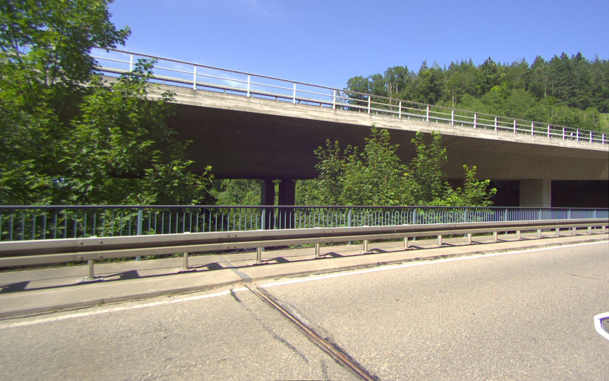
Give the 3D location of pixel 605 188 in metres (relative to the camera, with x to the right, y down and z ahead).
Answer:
(63.05, -0.92, 65.80)

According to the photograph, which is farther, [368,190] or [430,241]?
[368,190]

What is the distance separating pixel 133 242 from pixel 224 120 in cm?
1303

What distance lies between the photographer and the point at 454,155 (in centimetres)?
2734

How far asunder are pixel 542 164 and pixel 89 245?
4132 centimetres

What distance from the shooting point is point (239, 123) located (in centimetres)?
1770

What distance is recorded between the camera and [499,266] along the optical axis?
6378 mm

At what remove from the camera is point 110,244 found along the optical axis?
14.6ft

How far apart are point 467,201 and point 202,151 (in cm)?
1363

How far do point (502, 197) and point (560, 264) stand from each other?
76.6m

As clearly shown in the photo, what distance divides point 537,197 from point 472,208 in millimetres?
29413

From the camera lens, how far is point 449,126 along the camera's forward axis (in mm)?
20688

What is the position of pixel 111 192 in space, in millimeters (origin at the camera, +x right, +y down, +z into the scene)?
(-4761, -5, 7619)

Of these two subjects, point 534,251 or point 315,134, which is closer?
point 534,251

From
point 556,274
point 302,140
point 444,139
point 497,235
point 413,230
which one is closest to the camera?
point 556,274

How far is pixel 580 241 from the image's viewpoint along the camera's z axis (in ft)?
34.2

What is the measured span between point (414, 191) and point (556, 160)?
108 feet

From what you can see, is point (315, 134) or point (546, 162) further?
point (546, 162)

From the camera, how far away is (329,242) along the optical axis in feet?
26.2

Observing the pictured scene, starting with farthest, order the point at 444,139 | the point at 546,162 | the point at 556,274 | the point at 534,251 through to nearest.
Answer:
1. the point at 546,162
2. the point at 444,139
3. the point at 534,251
4. the point at 556,274

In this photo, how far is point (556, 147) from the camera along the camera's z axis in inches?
1173

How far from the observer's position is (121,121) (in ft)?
24.7

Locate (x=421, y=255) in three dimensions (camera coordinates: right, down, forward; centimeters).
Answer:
(265, 138, 723)
